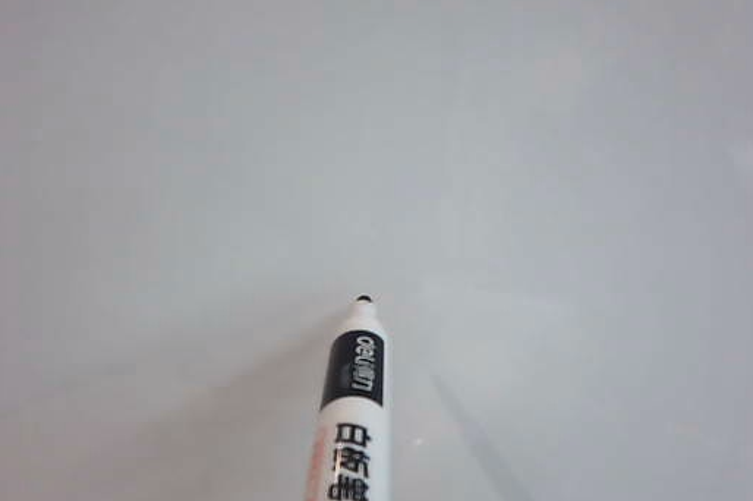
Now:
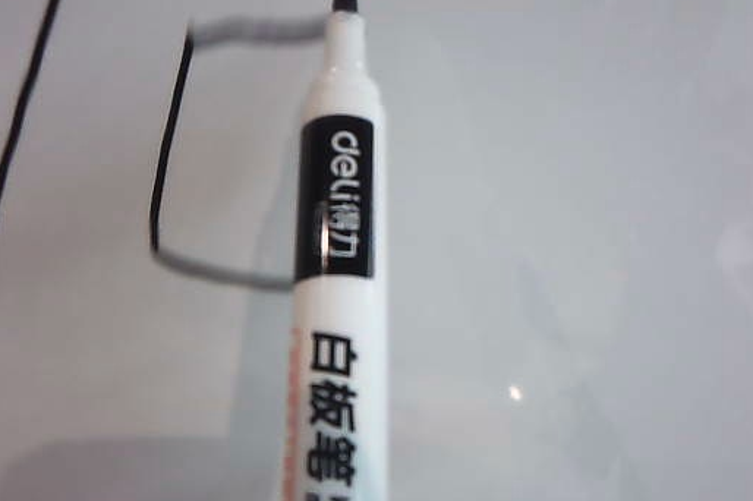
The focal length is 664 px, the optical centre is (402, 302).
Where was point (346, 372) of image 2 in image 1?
moved
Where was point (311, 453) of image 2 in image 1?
moved
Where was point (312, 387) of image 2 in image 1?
moved
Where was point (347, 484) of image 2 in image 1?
moved
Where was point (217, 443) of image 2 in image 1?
out of view
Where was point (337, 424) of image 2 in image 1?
moved
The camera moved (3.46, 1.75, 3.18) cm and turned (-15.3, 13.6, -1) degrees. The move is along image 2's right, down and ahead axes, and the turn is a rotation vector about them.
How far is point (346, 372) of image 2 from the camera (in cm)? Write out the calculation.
Match in image 1: it moved, so can't triangulate
Depth ≈ 9.7 cm
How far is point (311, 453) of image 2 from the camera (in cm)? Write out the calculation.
Match in image 1: it moved, so can't triangulate
Depth ≈ 9.3 cm
